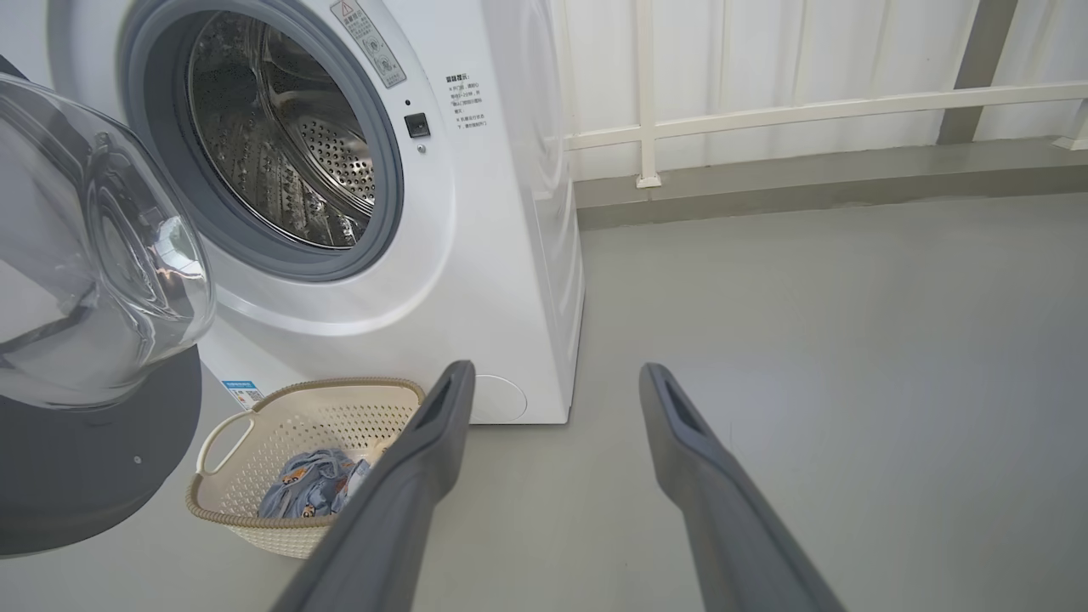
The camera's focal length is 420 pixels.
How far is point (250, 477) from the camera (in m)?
0.57
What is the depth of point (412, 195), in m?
0.45
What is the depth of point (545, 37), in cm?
56.2
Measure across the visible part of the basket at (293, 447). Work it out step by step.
Physical size ≈ 22.9 cm
Edge pixels: (232, 530), (346, 378)
Size in pixels = √((346 − 232)² + (530 − 378)²) = 190 px
